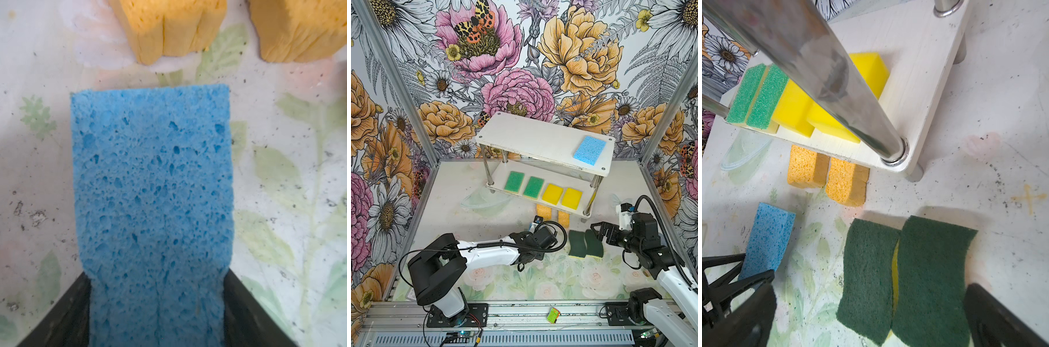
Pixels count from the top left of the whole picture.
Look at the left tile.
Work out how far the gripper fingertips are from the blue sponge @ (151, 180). Around 4.7 cm to the blue sponge @ (151, 180).
